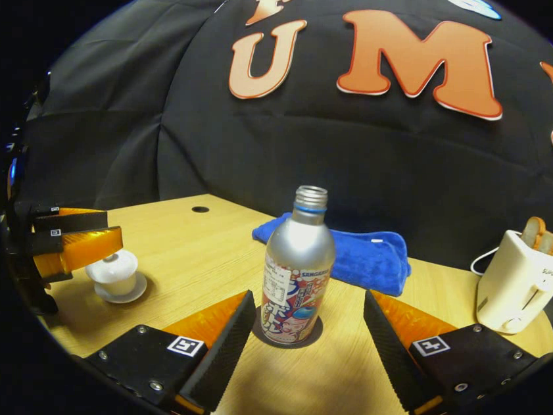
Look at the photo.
Prompt: Give the 3D distance separating the spot at pixel column 374, row 171 and the spot at pixel column 446, row 104. (Unit: centimeters)
Response: 22.1 centimeters

Prompt: At what distance from the camera does the spot at pixel column 336, row 50 appear? (Unit: centimeters)
Response: 33.6 centimeters

Prompt: Hey, which is nearer the camera, the spot at pixel column 361, row 184 or the spot at pixel column 446, row 104?
Response: the spot at pixel column 446, row 104

Prompt: How far away from the viewer does the spot at pixel column 357, row 209 sit? (Unit: centimeters)
Response: 45.4 centimeters

